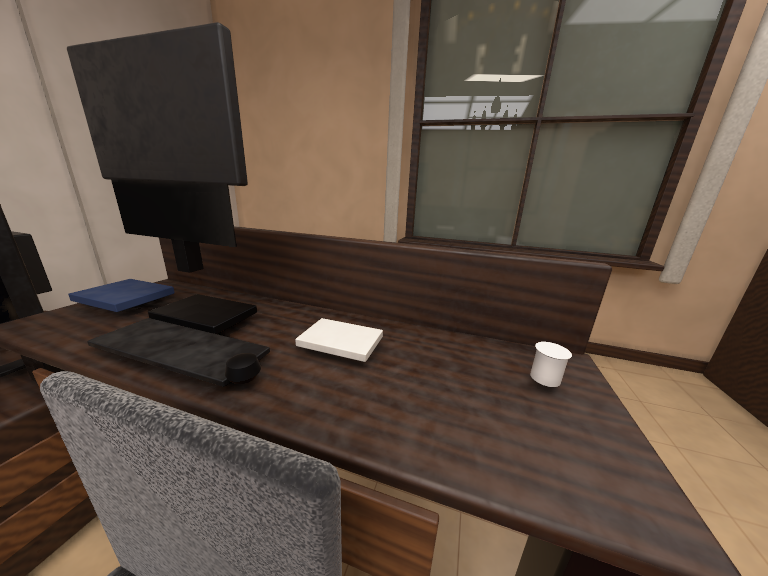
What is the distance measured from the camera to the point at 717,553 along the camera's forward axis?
0.39m

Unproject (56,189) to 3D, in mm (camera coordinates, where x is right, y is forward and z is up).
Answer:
(-2027, 1705, 610)

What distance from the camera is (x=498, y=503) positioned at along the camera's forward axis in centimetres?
44.3

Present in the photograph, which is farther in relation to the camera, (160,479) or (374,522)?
(374,522)

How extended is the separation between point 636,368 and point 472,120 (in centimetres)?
228.2

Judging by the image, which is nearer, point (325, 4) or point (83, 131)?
point (83, 131)

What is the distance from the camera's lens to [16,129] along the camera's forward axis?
5.014 feet

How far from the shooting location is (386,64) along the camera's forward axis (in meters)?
2.16

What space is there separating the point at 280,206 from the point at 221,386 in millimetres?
2517

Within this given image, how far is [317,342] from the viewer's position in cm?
78.3

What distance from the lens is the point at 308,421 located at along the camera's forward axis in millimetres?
581

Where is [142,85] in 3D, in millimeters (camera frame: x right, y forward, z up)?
(-605, 691, 508)

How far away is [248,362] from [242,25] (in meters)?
3.16

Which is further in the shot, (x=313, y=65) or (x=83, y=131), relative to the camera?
(x=313, y=65)

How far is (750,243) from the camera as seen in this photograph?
183.1 centimetres

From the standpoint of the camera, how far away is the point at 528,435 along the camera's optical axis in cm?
57.1

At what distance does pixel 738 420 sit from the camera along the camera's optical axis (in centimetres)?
167.5

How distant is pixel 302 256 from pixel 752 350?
9.253 feet

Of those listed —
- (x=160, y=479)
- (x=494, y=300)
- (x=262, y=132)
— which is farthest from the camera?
(x=262, y=132)

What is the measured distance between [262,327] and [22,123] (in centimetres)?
201.3

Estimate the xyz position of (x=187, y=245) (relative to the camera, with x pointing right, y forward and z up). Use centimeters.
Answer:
(-59.1, 82.9, 12.8)

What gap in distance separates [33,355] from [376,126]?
2377 mm

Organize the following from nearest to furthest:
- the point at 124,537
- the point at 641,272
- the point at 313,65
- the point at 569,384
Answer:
the point at 124,537 → the point at 569,384 → the point at 641,272 → the point at 313,65
